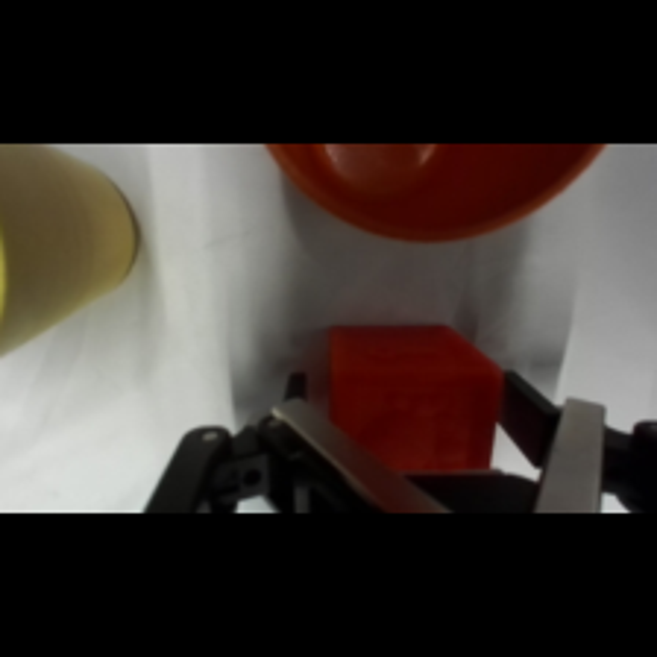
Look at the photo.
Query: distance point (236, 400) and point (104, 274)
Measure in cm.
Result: Around 7.7 cm
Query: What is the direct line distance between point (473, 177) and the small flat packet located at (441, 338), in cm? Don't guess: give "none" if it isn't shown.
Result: none
